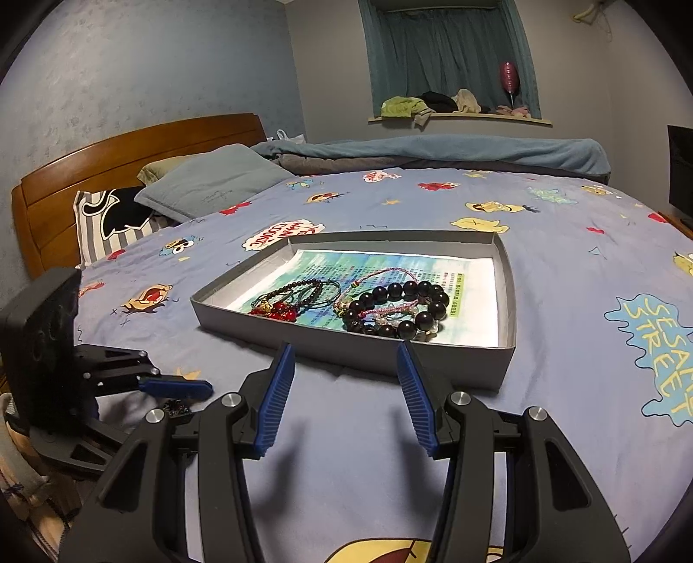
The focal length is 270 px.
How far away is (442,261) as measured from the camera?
290 mm

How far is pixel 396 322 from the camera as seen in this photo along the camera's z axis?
202 millimetres

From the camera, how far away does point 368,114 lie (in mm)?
2027

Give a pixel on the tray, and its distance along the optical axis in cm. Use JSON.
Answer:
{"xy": [504, 359], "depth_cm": 12.0}

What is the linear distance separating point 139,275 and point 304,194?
22.63 inches

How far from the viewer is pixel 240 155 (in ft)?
3.823

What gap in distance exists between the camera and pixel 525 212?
415 millimetres

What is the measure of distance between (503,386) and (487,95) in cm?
297.6

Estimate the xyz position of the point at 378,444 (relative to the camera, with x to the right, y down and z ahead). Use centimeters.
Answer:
(1.9, 8.6, 12.4)

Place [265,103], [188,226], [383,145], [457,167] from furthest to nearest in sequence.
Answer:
[265,103] > [383,145] > [457,167] > [188,226]

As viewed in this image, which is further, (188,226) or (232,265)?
(188,226)

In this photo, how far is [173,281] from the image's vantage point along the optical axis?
1.317ft

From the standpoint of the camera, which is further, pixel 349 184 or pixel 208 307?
pixel 349 184

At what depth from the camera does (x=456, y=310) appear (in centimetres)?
21.2

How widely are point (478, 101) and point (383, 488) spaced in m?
3.023

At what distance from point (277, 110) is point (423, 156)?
156.5 centimetres

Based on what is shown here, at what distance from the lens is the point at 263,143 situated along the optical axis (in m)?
1.375

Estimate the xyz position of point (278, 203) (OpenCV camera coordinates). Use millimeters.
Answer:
(-204, -255, 795)
